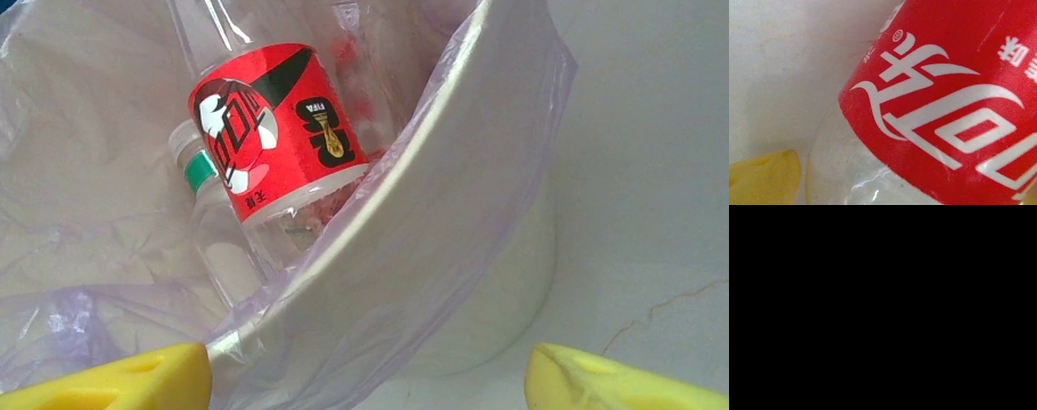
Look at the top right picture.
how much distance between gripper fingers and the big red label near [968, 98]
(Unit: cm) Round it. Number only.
5
